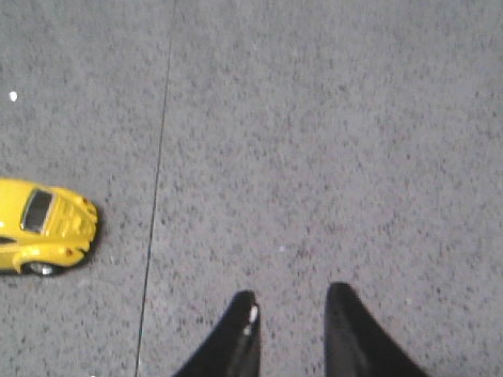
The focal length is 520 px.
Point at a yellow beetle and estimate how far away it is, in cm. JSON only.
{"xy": [20, 226], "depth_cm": 26.9}
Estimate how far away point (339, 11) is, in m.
0.420
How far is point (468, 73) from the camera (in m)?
0.366
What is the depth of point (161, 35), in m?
0.414
